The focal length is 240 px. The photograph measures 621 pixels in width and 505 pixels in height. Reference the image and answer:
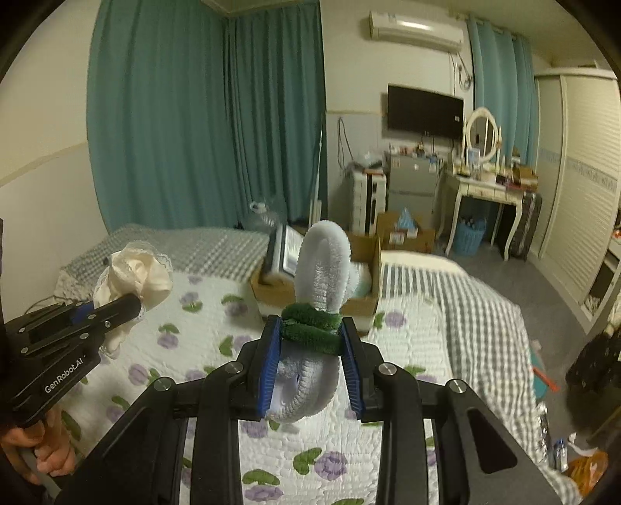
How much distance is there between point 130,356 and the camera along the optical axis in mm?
358

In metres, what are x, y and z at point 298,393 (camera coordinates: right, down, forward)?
(-0.006, 0.064, 0.103)

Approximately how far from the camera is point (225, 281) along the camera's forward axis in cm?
56.3

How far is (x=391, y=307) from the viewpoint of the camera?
485 millimetres

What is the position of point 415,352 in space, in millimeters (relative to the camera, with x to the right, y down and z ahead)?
(194, 171, 390)

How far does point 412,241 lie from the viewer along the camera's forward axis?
5.207ft

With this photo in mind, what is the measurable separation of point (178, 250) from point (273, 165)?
1811 mm

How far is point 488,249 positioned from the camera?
1.954m

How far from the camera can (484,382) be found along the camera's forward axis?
297 mm

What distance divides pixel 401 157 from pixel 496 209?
1274 millimetres

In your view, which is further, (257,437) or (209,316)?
(209,316)

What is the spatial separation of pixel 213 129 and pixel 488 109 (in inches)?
101.17

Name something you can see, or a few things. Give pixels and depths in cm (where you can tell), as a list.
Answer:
- bed [407, 349]: 40.0 cm
- cardboard box [360, 296]

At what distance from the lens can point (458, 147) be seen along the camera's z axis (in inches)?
68.94

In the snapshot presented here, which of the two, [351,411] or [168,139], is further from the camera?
[168,139]

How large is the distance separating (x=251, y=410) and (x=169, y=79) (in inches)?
73.36

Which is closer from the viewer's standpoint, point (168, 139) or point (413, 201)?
point (168, 139)

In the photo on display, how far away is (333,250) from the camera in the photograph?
0.367 ft
